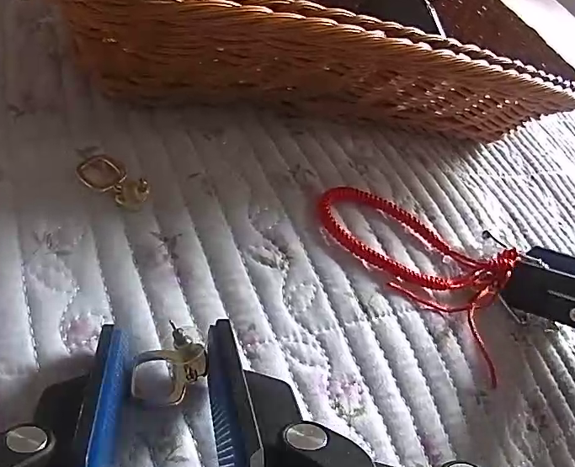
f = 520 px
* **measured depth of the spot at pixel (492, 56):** 0.201 m
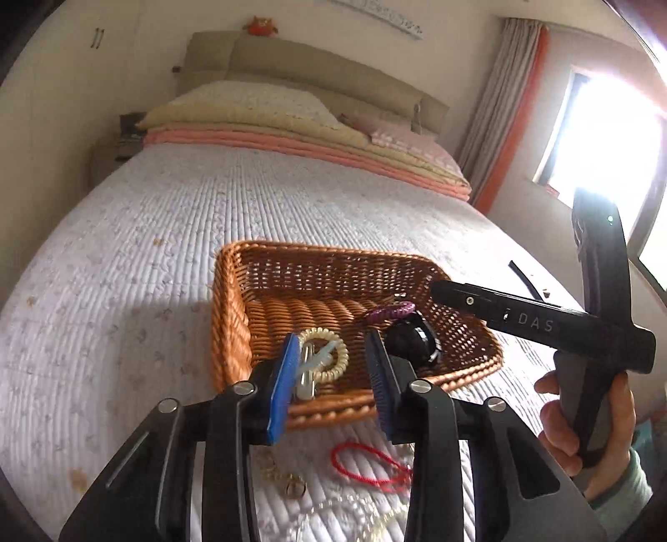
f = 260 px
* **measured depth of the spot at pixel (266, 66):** 1.088 m
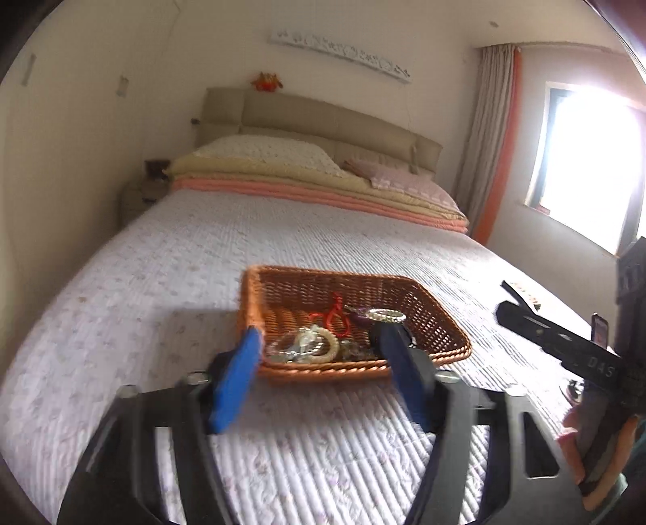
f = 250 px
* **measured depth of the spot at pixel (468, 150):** 1.933 m
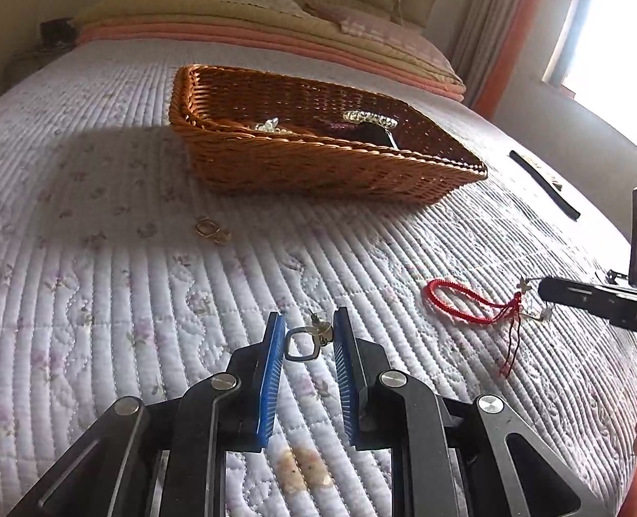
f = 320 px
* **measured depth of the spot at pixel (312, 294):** 0.183 m
